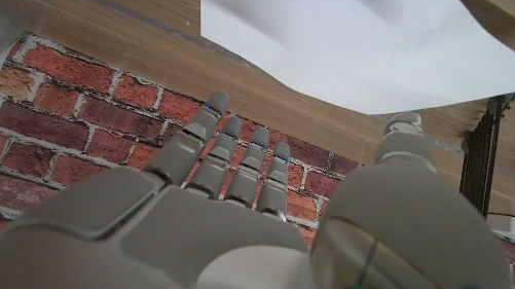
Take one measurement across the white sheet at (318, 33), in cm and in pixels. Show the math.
Real size ≈ 29.4 cm
Endpoints: (201, 33), (487, 33)
Apparent size = 487 − 201 = 286 px
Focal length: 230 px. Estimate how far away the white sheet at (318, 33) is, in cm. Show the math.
Depth = focal length × real size ÷ apparent size = 230 × 29.4 ÷ 286 = 23.6 cm
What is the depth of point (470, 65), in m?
0.21
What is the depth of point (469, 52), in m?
0.20
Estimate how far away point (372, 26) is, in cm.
21.1
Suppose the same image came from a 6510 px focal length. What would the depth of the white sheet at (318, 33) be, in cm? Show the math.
Depth = focal length × real size ÷ apparent size = 6510 × 29.4 ÷ 286 = 669.2 cm
